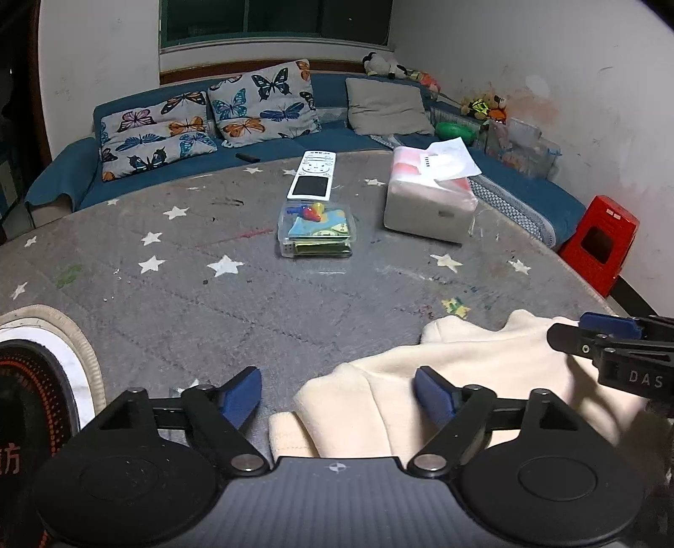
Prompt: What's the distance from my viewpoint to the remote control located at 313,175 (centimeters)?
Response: 36 centimeters

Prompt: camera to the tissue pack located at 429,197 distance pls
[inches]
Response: 11 inches

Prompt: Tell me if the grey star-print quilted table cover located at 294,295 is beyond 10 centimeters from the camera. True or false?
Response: True

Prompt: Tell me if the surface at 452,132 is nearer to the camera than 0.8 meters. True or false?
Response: False

